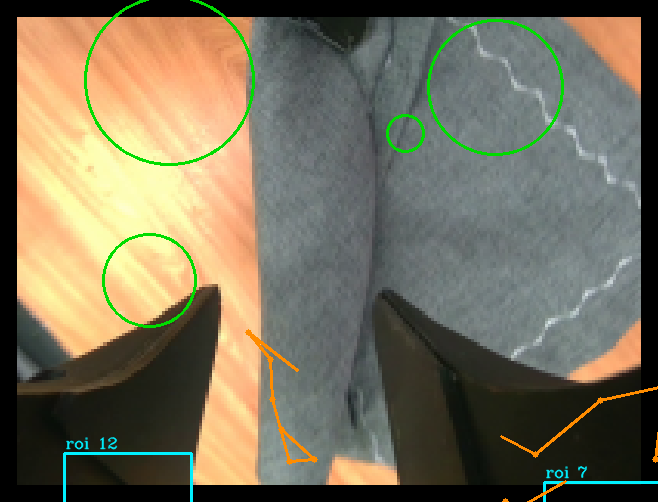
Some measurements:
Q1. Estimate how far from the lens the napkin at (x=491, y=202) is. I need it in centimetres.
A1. 21.6 centimeters

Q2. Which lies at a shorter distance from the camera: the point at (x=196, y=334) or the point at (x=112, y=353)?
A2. the point at (x=112, y=353)

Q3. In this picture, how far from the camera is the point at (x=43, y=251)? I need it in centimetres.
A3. 21.4 centimeters

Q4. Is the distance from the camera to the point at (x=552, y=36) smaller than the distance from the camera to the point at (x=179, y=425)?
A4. no

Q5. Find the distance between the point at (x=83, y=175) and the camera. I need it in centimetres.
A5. 20.8 centimeters

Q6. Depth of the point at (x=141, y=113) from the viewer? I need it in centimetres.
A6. 20.4 centimeters

